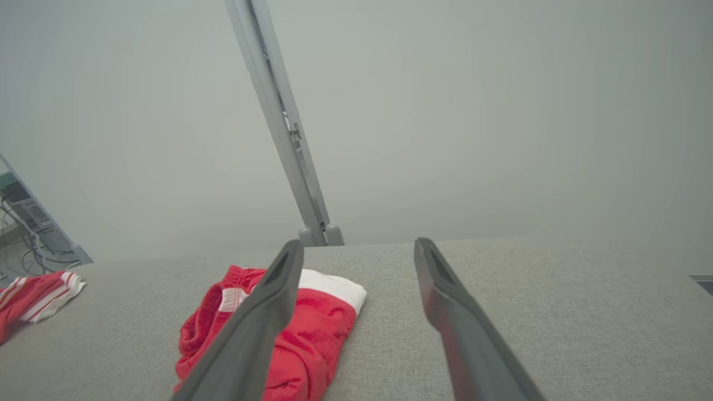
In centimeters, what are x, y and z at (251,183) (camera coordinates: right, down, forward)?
(-25.8, -9.6, 67.3)

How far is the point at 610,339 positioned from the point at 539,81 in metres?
0.42

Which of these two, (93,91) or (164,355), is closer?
(164,355)

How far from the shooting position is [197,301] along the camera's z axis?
34.8 cm

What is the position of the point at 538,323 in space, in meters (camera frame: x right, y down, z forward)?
(0.164, 0.091, 0.244)

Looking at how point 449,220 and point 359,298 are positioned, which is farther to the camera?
point 449,220

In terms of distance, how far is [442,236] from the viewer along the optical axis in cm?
65.4

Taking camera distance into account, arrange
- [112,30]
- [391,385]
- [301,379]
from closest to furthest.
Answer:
1. [301,379]
2. [391,385]
3. [112,30]

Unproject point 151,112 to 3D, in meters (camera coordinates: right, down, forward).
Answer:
(-0.474, -0.256, 0.622)

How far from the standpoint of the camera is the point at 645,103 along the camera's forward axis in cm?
43.4

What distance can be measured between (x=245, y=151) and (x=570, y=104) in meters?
0.65

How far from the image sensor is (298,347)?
0.21 m

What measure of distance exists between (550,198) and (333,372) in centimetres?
55.8

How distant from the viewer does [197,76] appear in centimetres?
56.0

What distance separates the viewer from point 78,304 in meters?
0.40

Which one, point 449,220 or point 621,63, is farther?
point 449,220

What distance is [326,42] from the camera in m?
0.49

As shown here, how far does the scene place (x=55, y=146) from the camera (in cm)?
73.0

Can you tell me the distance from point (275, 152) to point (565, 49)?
1.856ft

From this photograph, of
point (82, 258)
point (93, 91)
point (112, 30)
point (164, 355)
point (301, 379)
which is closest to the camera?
point (301, 379)

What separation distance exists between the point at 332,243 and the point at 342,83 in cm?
37.8

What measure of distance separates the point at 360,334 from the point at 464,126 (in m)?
0.43

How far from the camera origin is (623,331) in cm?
22.2
